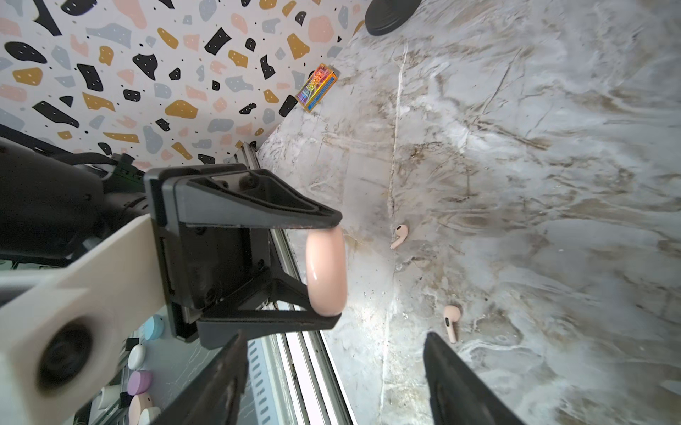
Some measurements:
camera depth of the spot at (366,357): 28.2cm.
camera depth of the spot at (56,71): 42.3cm.
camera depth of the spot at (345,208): 37.3cm.
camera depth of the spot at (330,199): 39.8cm.
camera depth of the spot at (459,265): 25.8cm.
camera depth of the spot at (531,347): 20.7cm.
